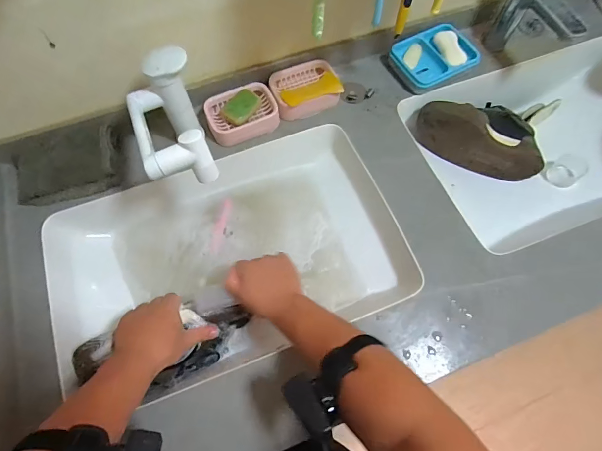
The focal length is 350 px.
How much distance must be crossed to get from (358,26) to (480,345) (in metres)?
0.590

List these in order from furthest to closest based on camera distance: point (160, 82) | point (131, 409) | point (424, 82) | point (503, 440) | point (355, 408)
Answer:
point (503, 440) > point (424, 82) > point (160, 82) > point (131, 409) > point (355, 408)

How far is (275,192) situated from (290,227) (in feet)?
0.245

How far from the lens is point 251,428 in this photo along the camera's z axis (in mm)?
465

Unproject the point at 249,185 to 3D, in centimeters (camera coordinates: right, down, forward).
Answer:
(-9.9, -7.8, 67.0)

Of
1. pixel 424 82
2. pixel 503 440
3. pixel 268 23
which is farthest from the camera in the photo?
pixel 503 440

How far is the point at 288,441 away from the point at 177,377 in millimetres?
184

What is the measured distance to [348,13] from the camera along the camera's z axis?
62.7 cm

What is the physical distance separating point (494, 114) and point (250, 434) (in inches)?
29.19

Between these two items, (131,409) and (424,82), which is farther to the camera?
(424,82)

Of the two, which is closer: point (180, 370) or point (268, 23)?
point (180, 370)

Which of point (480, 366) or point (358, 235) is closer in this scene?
point (358, 235)

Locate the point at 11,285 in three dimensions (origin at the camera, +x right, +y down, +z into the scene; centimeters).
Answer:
(-43.3, 8.9, 51.4)

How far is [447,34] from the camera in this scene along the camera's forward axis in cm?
70.4

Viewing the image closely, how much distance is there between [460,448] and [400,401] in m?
0.055

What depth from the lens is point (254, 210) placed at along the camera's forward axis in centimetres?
65.9

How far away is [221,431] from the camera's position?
46.0 cm

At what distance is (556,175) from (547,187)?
0.104ft

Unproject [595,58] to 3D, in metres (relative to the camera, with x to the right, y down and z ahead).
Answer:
(0.661, -0.376, 0.789)

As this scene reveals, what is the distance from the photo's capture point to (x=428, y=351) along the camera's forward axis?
50.3 cm

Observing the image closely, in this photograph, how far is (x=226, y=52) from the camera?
59.5 cm

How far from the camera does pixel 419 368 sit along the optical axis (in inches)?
19.48

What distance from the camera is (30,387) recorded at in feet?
1.510
